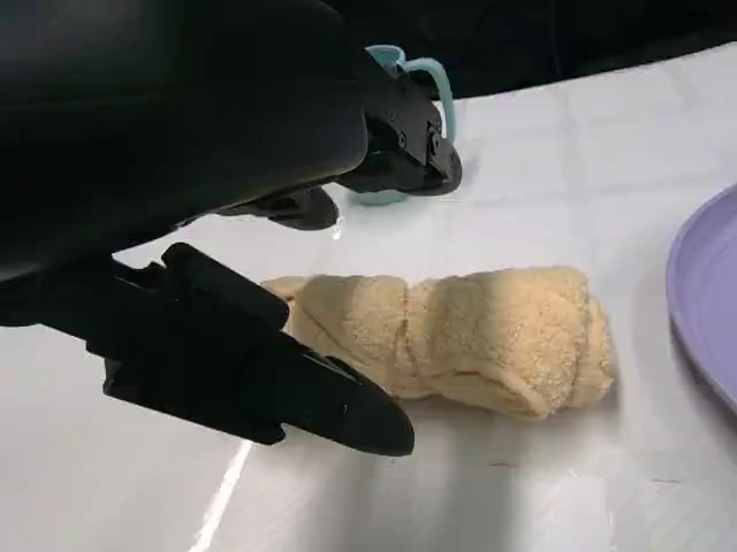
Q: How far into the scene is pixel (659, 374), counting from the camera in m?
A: 0.196 m
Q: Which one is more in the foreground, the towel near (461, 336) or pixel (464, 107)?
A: the towel near (461, 336)
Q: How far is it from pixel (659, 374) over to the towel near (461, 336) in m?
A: 0.094 m
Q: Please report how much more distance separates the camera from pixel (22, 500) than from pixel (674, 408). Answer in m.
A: 0.079 m
